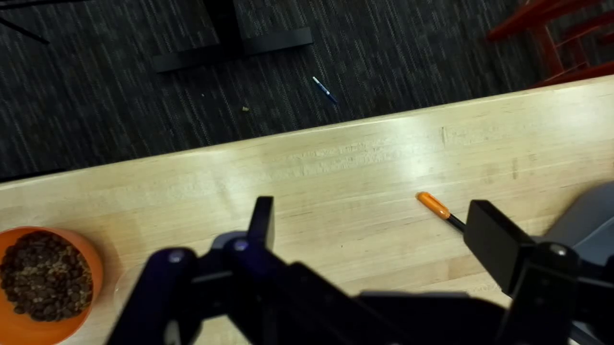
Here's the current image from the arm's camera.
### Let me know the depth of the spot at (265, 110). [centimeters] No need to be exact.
136 centimeters

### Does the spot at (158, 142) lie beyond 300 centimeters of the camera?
no

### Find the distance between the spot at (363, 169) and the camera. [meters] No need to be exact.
0.41 meters

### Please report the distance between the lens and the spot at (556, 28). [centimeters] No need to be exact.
142 centimeters

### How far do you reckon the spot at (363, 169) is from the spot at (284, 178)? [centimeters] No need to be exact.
9 centimeters

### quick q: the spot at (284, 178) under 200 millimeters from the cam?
no

